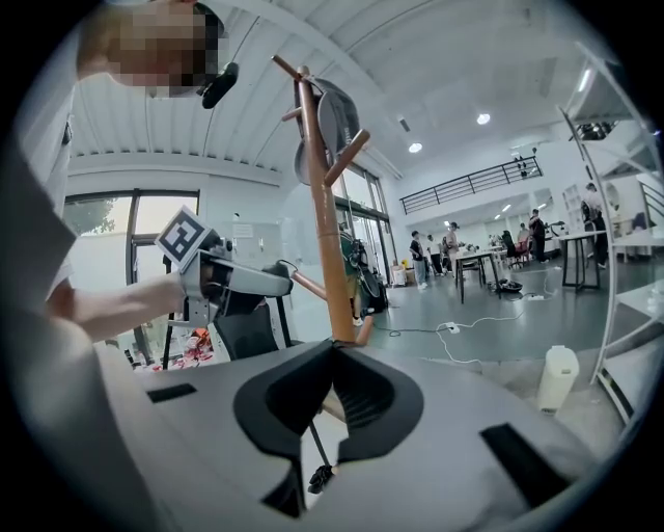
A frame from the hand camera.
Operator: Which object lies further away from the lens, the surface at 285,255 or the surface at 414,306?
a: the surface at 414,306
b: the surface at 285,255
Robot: a
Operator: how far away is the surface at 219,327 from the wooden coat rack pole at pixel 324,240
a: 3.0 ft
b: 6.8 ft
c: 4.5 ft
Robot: c
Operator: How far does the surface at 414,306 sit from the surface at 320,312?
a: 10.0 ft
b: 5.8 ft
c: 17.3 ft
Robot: b
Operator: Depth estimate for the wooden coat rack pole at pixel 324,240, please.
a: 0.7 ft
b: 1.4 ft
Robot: a
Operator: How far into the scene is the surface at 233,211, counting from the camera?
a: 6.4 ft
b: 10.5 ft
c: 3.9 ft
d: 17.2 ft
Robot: a
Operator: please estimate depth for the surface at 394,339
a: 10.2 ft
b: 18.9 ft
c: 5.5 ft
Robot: c
